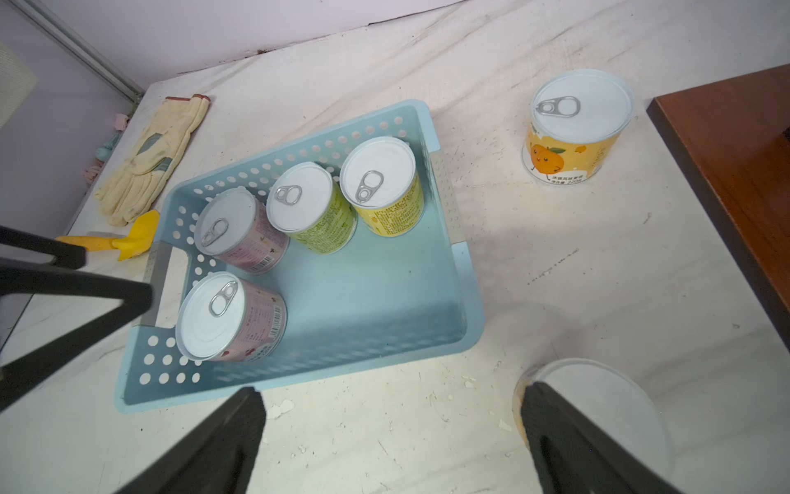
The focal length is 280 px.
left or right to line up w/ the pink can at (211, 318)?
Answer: Left for the pink can at (211, 318).
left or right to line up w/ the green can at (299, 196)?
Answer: Left for the green can at (299, 196).
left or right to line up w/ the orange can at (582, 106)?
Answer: Right for the orange can at (582, 106).
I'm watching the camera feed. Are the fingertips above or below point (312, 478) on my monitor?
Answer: The fingertips appear above point (312, 478) in the shot.
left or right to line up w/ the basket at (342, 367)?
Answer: Left for the basket at (342, 367).
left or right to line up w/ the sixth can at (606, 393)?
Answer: Right for the sixth can at (606, 393).
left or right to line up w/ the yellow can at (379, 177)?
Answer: Left for the yellow can at (379, 177).
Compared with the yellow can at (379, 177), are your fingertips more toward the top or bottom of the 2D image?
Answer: The fingertips are closer to the bottom edge than the yellow can at (379, 177).
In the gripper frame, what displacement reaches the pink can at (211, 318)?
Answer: Using the gripper's own axes, the move from the fingertips to the pink can at (211, 318) is 16.6 cm to the left, 8.5 cm down and 13.4 cm forward.
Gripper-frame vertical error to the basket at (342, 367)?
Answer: For the arm to point straight at the basket at (342, 367), its up/down shift in the gripper frame is 6.1 cm down.
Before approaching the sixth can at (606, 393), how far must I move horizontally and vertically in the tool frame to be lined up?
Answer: To center the sixth can at (606, 393) on the tool axis, the gripper moves 11.5 cm to the right and 4.7 cm down.
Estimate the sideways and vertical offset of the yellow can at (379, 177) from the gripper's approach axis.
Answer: Go 1.3 cm to the left and 2.1 cm up.
